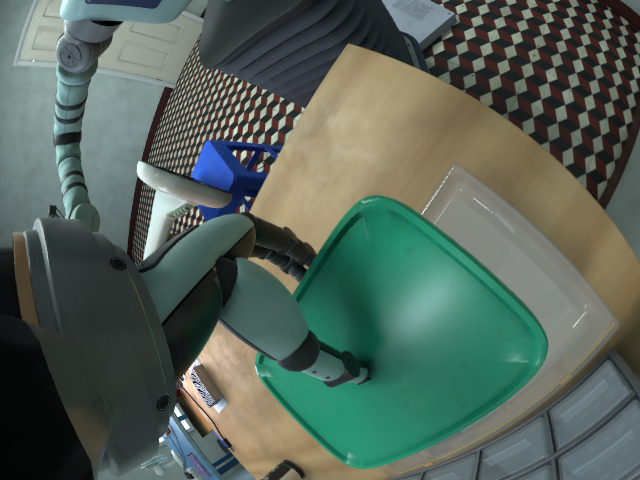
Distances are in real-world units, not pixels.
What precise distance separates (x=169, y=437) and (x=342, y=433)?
1.81 meters

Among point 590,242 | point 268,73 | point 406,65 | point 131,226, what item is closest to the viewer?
point 590,242

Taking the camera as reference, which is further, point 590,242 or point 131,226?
point 131,226

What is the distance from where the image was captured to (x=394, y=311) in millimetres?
109

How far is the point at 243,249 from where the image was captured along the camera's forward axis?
93 millimetres

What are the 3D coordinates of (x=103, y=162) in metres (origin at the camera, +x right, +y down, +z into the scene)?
(-2.704, -0.968, 2.156)

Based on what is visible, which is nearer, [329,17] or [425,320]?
[425,320]

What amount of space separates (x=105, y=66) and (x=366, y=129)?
300.1cm

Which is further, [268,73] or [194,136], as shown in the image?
[194,136]

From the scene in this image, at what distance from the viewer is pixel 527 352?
0.07m

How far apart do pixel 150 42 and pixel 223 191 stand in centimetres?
258.6

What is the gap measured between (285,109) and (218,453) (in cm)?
340.5

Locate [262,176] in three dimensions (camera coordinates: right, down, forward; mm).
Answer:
(-214, -236, 887)

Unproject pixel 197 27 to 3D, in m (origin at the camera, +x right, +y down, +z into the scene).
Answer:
(-1.362, -2.362, 1.794)

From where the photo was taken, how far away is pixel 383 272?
0.11m

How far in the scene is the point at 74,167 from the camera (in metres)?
0.37

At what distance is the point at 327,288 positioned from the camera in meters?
0.13

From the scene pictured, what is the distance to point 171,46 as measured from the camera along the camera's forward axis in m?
1.77

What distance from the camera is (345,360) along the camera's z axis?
0.10m

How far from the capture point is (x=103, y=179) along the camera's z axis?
2.29 metres

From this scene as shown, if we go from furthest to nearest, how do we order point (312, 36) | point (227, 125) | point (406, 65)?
1. point (227, 125)
2. point (312, 36)
3. point (406, 65)

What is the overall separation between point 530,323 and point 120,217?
411.9 centimetres

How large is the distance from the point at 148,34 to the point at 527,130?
3.21m
